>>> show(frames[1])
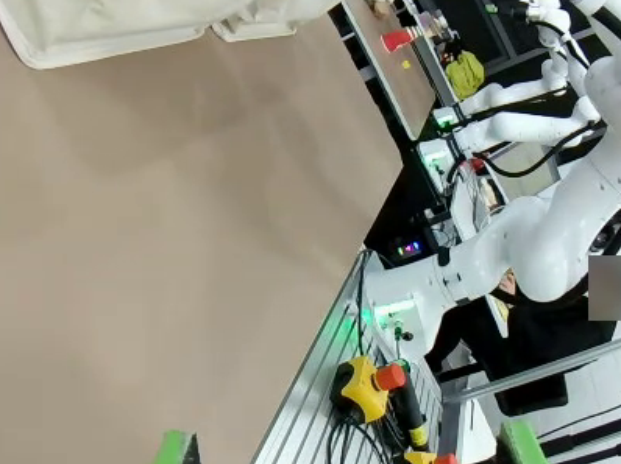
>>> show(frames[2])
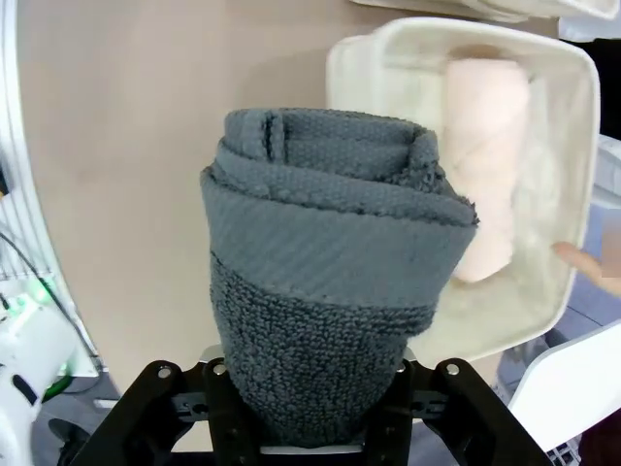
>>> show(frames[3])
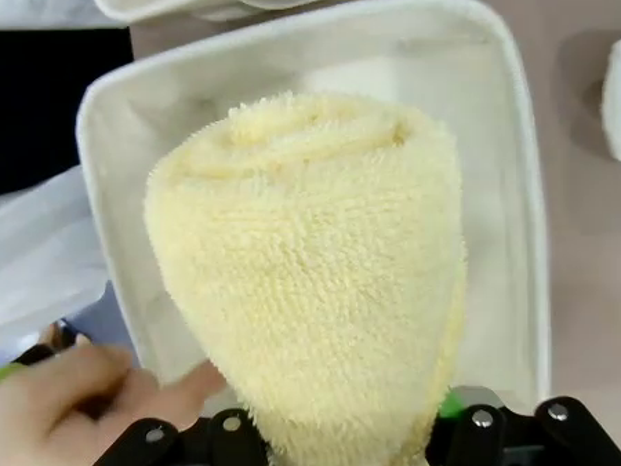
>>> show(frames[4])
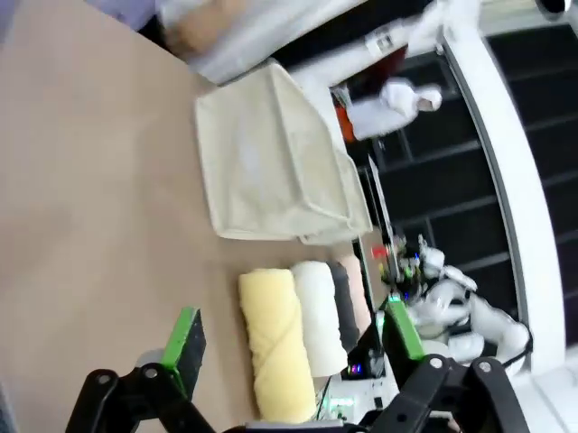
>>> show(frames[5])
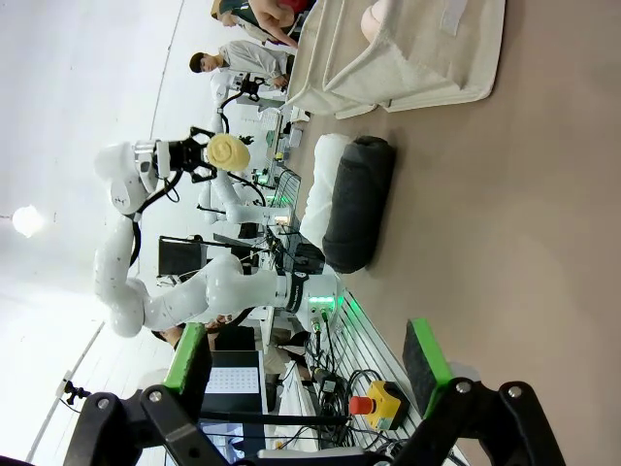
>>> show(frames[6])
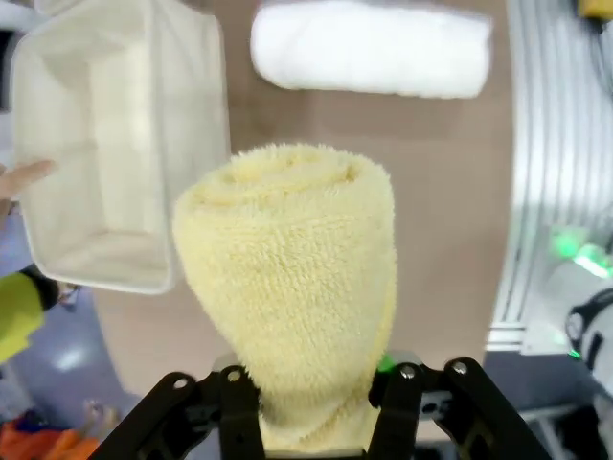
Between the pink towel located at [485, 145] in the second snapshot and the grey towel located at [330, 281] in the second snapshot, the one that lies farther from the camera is the pink towel.
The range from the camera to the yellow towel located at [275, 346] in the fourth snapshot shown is 40 centimeters.
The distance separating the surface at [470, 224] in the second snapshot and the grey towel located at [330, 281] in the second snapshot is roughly 4 centimeters.
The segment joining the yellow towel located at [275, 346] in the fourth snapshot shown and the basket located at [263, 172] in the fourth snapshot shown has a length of 22 centimeters.
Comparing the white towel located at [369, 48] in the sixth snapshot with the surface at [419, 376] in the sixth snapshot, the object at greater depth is the white towel located at [369, 48] in the sixth snapshot.
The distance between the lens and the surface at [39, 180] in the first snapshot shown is 32 centimeters.
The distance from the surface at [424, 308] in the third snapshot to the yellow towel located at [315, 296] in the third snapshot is 2 centimeters.
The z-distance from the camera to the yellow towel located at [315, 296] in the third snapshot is 9 centimeters.
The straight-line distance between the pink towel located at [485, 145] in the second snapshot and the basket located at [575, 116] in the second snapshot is 11 centimeters.
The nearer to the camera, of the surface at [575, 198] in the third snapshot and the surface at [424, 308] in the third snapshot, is the surface at [424, 308] in the third snapshot.
